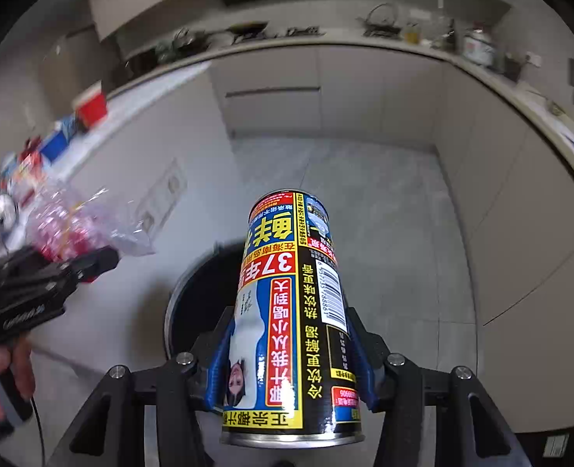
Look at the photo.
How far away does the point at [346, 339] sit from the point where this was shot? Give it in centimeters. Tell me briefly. 8.3 cm or so.
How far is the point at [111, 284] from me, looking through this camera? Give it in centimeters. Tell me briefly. 32.4 cm from the camera.
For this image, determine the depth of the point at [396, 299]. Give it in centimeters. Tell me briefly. Approximately 91.1 cm.
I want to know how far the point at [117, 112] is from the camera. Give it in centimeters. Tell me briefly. It's about 34.0 cm away.
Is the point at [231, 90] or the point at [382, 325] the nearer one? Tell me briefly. The point at [382, 325] is closest.
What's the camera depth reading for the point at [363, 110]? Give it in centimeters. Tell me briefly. Roughly 143.9 cm from the viewpoint.
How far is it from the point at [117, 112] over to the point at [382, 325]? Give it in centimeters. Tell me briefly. It's about 107.3 cm.
